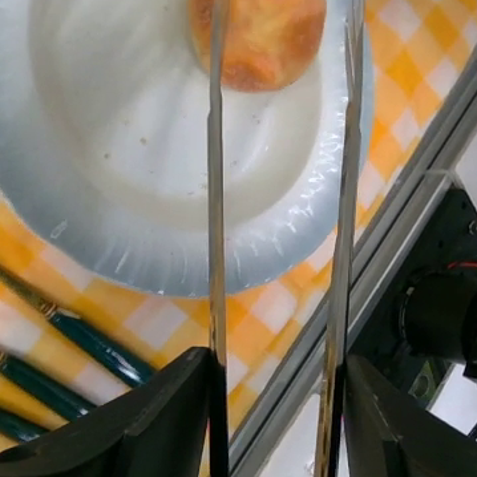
The gripper's remaining advance to be level with the bread is 16.2 cm.
The side of the gripper that the plate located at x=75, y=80 is on is the left.
Projected onto the approach axis, the distance from the fingertips to the plate comes to 13.4 cm.
